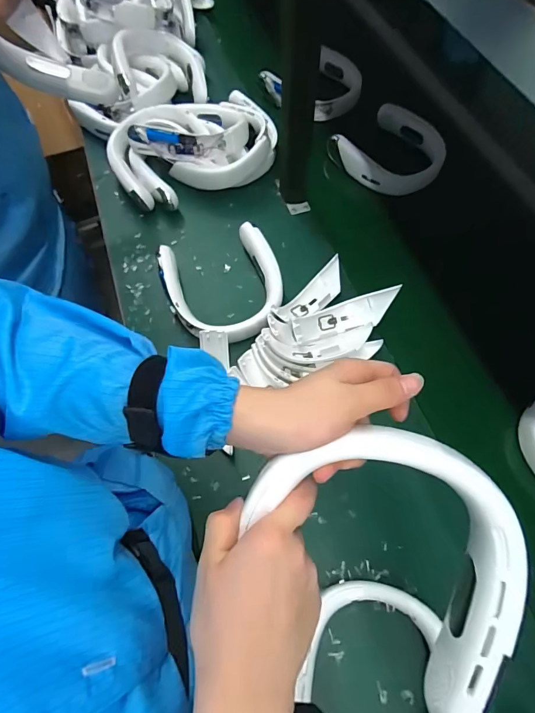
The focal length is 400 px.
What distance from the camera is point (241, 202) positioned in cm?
77.7

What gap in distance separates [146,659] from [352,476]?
346 millimetres

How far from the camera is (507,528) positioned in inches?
9.82

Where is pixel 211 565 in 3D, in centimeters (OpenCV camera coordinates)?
(-3.5, 12.9, 24.7)

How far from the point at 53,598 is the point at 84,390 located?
118 mm

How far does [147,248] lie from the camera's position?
0.73 m

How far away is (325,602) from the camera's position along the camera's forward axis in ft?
1.51

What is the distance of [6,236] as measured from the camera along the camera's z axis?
1.892ft

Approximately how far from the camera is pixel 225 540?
256mm

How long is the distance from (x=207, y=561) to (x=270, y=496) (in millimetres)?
55

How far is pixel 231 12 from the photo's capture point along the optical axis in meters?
1.02

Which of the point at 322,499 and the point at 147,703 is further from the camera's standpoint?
the point at 322,499

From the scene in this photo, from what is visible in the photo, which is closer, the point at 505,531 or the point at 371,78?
the point at 505,531

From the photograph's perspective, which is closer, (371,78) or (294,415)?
(294,415)

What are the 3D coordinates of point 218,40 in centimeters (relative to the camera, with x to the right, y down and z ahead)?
(-13.1, -84.1, 103.3)

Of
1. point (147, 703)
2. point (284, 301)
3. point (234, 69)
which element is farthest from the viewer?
point (234, 69)

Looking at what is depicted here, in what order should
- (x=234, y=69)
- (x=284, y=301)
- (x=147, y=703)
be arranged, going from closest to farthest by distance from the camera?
(x=147, y=703) → (x=284, y=301) → (x=234, y=69)

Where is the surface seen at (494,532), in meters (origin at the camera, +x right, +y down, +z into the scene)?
(0.143, 0.111, 0.253)

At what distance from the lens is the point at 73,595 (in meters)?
0.23

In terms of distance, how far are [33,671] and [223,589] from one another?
0.10 metres

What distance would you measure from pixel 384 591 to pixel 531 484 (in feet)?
0.96

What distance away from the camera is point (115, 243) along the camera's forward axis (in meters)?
0.72

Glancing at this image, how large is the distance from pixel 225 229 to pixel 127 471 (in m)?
0.49
